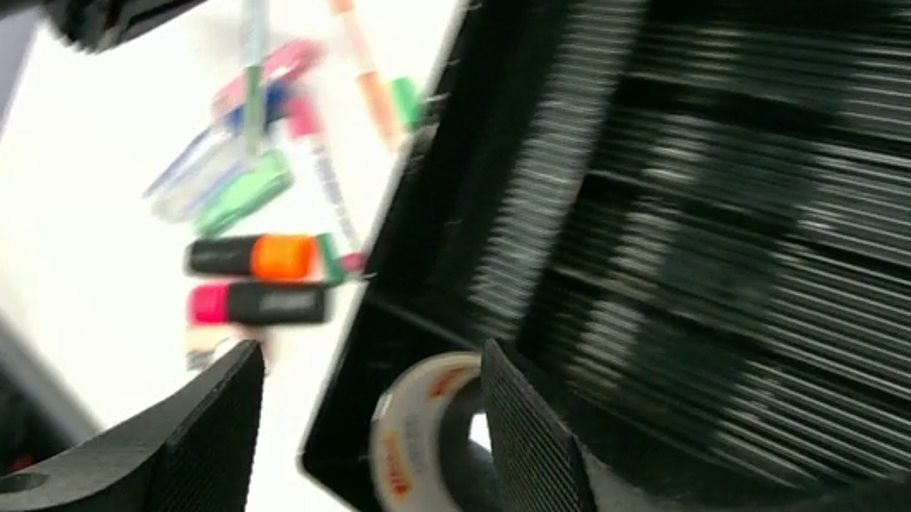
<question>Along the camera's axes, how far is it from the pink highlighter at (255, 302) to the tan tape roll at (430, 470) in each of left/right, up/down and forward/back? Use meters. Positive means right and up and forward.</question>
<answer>0.098, -0.072, -0.087</answer>
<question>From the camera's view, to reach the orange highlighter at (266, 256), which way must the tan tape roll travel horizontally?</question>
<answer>left</answer>
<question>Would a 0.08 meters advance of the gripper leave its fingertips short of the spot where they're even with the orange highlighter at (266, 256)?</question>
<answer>Yep.</answer>
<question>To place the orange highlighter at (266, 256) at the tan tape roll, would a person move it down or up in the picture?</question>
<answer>down</answer>
